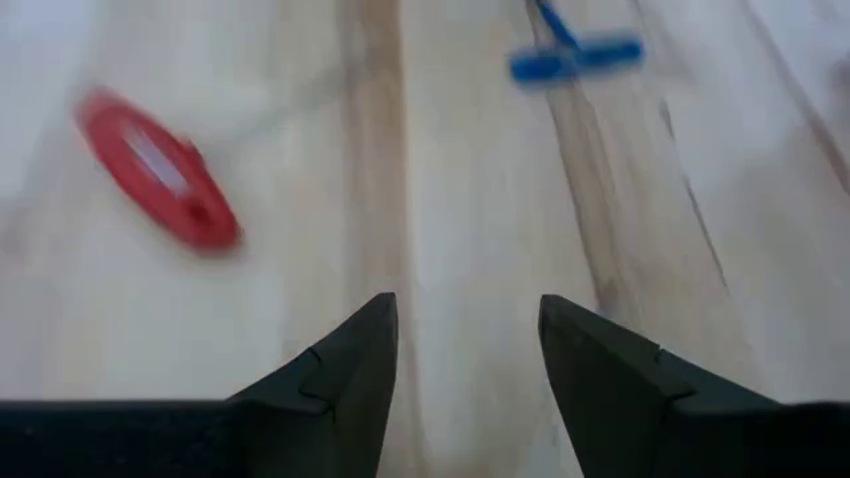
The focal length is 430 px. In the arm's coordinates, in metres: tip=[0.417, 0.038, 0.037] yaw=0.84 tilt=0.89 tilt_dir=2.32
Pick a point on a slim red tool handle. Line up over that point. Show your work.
Slim red tool handle: pixel (154, 165)
Going straight down, the gripper lands at: (450, 353)
Error right in the image: about -0.102 m
Error up in the image: about 0.055 m
Image right, in the arm's axes = (cos(yaw), sin(yaw)) = (cos(0.84), sin(0.84)) = (0.667, 0.745)
Image up, in the arm's axes = (-sin(yaw), cos(yaw)) = (-0.745, 0.667)
Move = error right * image right + error up * image up = -0.102 * (0.667, 0.745) + 0.055 * (-0.745, 0.667) = (-0.109, -0.039) m
Target = tip + move = (0.417, 0.038) + (-0.109, -0.039) = (0.308, -0.001) m
Distance to move = sqrt((-0.109)^2 + (-0.039)^2) = 0.116 m
Already lined up (within 0.02 m)? 0.116 >= 0.02, so no
